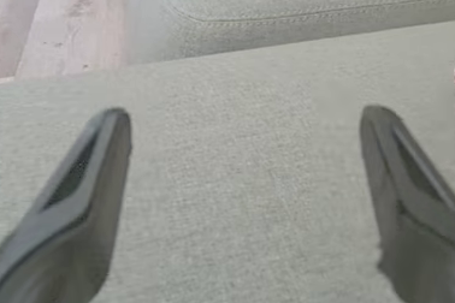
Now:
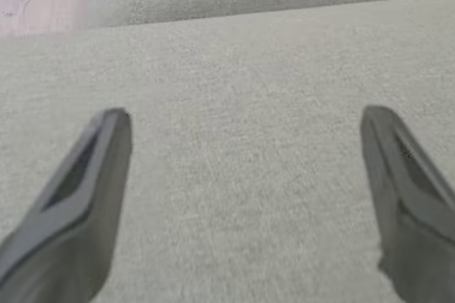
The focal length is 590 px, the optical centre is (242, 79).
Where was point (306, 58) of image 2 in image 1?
[370, 88]
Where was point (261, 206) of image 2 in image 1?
[342, 246]
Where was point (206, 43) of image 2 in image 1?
[267, 76]
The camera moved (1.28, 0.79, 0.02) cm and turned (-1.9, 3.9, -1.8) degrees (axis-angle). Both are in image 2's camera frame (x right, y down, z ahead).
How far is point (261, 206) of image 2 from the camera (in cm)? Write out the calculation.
Same point in image 1: (342, 246)
Lens distortion: small
Corrected for the turn = (342, 246) rotated by (1.9, -3.9, 1.8) degrees = (296, 226)
Parallax in x = 296 − 261 = 35 px
Pixels from centre = 296 − 242 = 54 px
Depth = (focal length × move right − pixels from centre × move ahead) / parallax = (590 × 1.28 − 54 × 0.02) / 35 = (755.2 − 1.08) / 35 = 754.12 / 35 = 21.5 cm
